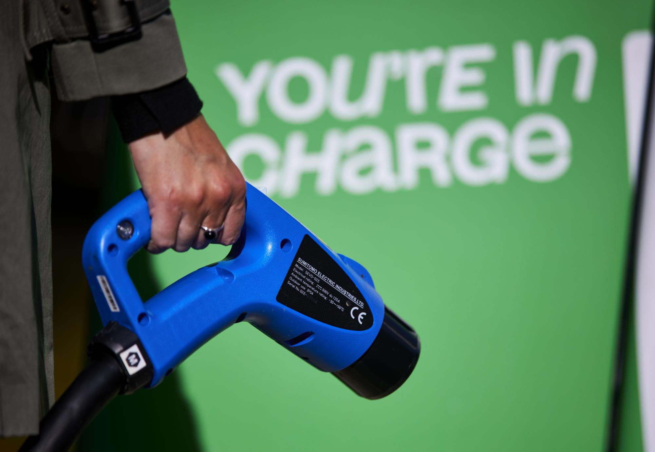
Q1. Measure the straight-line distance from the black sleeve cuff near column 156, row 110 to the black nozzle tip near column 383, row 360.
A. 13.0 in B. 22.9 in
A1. A

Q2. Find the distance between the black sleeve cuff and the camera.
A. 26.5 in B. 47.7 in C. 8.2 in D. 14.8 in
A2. A

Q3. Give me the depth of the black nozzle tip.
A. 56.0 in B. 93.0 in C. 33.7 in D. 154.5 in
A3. C

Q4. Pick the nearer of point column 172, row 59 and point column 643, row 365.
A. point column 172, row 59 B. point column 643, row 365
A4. A

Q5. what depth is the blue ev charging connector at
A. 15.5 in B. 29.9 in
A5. B

